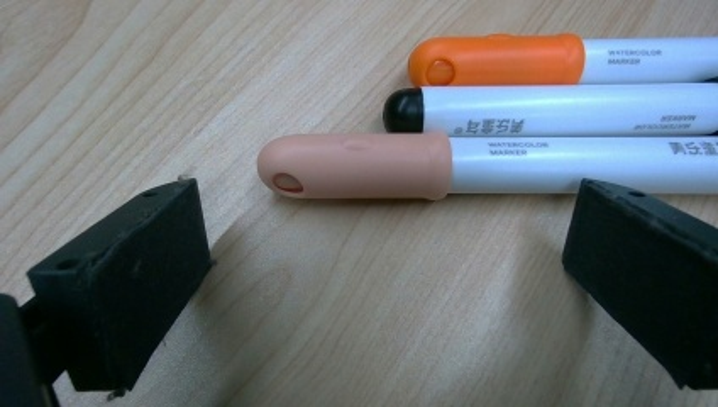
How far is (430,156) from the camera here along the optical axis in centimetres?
8.7

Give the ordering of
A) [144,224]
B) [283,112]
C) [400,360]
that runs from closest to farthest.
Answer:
1. [144,224]
2. [400,360]
3. [283,112]

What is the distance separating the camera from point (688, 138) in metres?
0.092

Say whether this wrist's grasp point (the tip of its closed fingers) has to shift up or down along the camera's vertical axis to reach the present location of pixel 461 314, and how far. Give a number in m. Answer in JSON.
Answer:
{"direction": "down", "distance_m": 0.021}

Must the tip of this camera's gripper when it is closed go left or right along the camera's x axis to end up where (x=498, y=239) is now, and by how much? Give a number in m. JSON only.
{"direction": "right", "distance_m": 0.027}

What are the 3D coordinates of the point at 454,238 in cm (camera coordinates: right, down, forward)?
(2.6, 0.9, 9.7)

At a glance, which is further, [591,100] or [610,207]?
[591,100]

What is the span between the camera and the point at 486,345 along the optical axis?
8.7 cm

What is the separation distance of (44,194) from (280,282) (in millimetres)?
71

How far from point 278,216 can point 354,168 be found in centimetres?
2.6

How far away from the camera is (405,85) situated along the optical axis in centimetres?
11.5

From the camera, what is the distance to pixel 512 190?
0.092 metres

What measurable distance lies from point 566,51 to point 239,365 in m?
0.118

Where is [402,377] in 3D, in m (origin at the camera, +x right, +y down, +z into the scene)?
(0.010, 0.040, 0.084)

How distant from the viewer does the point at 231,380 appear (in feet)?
0.275

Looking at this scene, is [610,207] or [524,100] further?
[524,100]

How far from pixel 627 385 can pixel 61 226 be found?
14.6 cm

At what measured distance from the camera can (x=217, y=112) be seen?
4.37 inches

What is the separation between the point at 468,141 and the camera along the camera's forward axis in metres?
0.091

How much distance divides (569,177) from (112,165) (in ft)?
0.404

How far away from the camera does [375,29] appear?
124 mm

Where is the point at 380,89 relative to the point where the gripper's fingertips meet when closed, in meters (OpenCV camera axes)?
(-0.004, -0.042, 0.003)

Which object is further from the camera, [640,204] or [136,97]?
[136,97]

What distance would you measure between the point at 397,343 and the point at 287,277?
0.031m

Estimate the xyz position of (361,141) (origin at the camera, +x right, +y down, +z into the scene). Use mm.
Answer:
(1, -15, 89)

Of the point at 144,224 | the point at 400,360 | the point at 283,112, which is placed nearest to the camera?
the point at 144,224

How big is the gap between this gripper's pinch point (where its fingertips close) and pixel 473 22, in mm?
76
